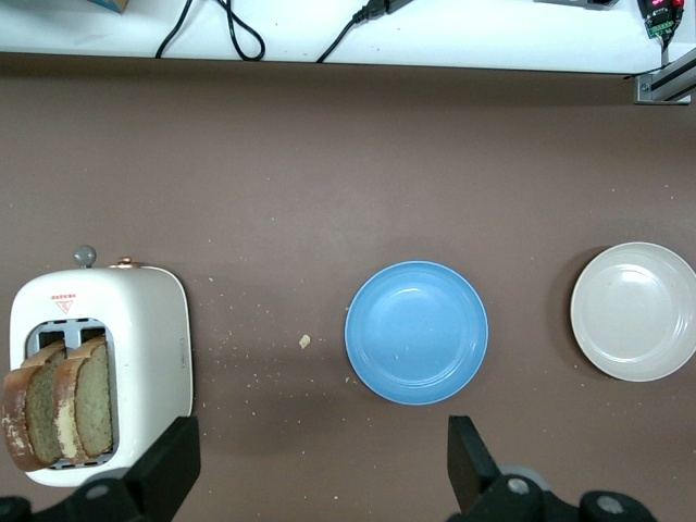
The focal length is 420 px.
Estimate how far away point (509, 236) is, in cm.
61.0
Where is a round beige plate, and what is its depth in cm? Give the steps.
Pixel: (634, 311)
Opposite edges: (632, 243), (632, 381)
Span in the image = 381 - 243 = 138 px
Real span: about 19.8 cm
Depth = focal length * real span / span in the image = 420 * 19.8 / 138 = 60.3 cm
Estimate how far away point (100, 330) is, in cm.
44.0
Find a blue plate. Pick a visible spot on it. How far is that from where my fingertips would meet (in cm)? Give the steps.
Where the fingertips would meet: at (325, 424), depth: about 16.4 cm
Blue plate: at (415, 331), depth: about 59.5 cm
Ahead = object depth - fingertip depth = 59.5 - 16.4 = 43.1 cm
Right of the fingertips: about 10.1 cm
Down from the fingertips: about 3.0 cm
Distance = sqrt(ahead^2 + right^2 + down^2) = sqrt(43.1^2 + 10.1^2 + 3.0^2) = 44.4 cm
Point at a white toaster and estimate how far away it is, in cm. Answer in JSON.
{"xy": [141, 326], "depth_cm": 44.6}
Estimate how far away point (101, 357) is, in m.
0.418
